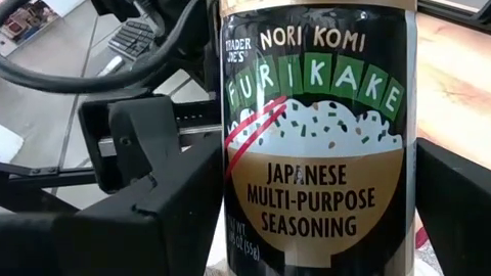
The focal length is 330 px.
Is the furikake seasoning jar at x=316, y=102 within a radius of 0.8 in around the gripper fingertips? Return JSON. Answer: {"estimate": false}
